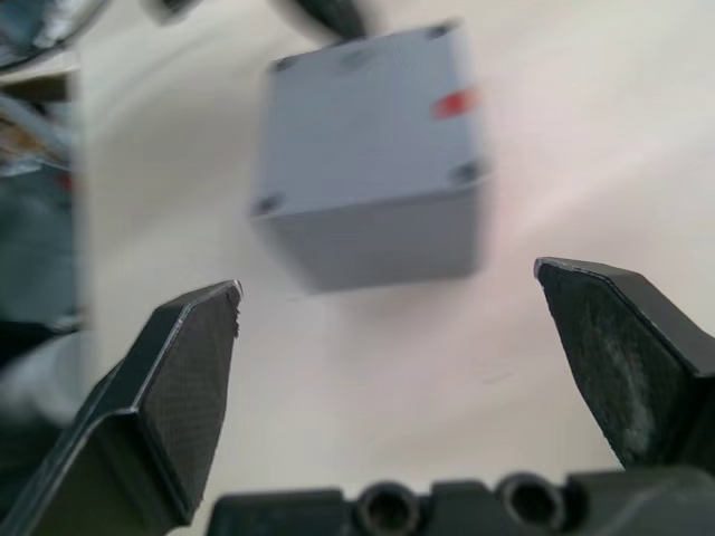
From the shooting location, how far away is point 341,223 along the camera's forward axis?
0.13 metres

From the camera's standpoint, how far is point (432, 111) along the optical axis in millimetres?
134

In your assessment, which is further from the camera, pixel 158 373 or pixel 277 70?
pixel 277 70

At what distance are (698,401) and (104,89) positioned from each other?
336 millimetres

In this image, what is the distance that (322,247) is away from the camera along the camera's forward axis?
144 mm

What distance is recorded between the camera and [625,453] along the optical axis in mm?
73

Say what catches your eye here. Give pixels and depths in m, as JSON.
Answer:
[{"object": "lid", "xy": [363, 122], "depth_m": 0.138}]

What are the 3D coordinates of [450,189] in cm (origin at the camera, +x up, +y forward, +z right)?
(2.1, 11.9, 2.5)

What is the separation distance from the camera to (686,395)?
0.06 m

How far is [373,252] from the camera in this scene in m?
0.15

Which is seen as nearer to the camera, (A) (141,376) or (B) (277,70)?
(A) (141,376)

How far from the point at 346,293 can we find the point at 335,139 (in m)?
0.06

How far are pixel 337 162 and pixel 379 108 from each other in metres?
0.02

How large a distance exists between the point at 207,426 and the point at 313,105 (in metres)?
0.11

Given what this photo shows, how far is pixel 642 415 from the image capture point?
68mm

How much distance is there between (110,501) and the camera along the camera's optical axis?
0.189 feet

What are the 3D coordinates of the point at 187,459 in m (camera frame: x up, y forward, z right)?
(-0.031, 0.070, -0.028)

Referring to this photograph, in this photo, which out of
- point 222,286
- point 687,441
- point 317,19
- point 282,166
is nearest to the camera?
point 687,441
